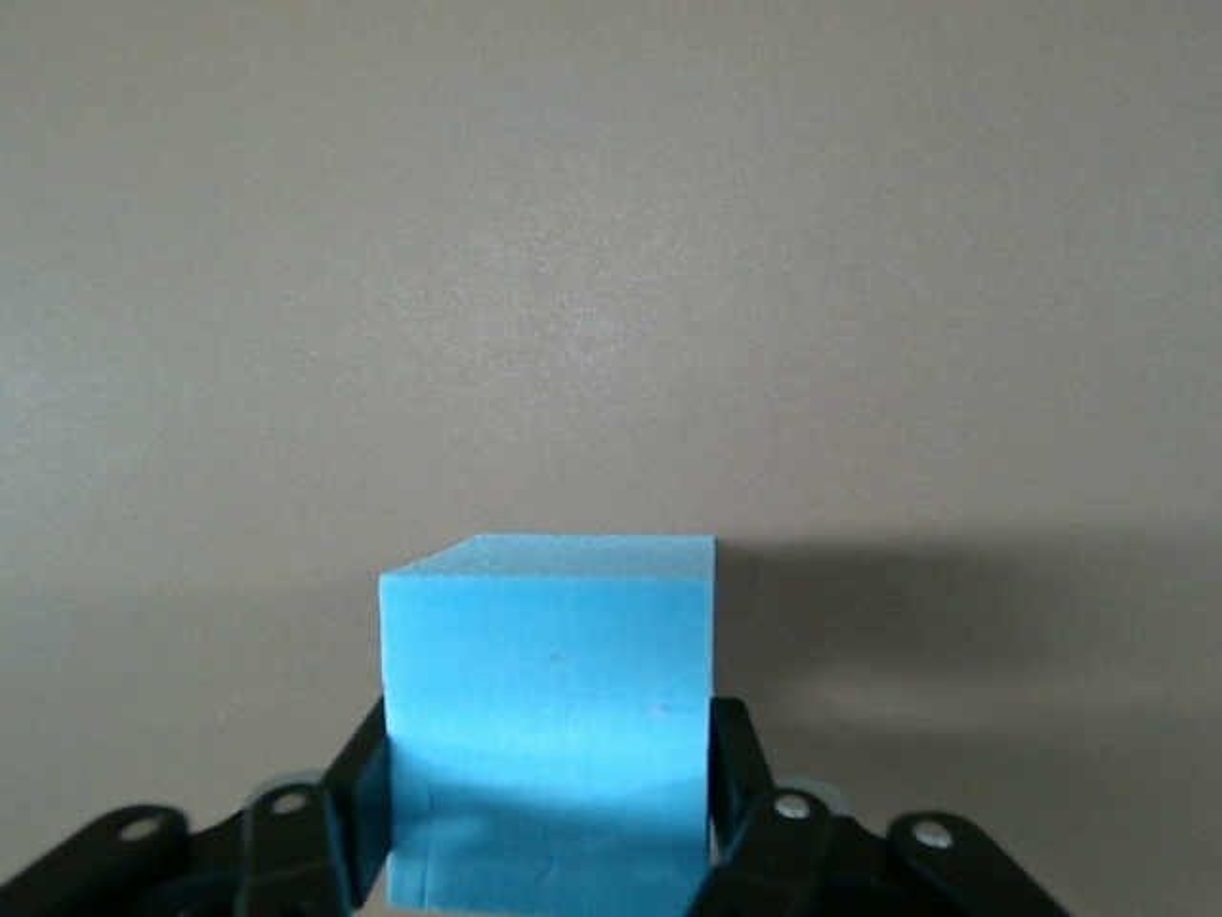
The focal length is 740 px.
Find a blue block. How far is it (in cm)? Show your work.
Pixel: (548, 658)
Edge pixels: (388, 725), (707, 725)
Size in the image = 707 − 388 = 319 px
Actual size ≈ 5.4 cm
Depth = focal length × actual size / size in the image = 740 × 5.4 / 319 = 12.5 cm
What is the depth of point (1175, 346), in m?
0.17
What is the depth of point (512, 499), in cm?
19.1
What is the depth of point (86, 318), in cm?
20.8
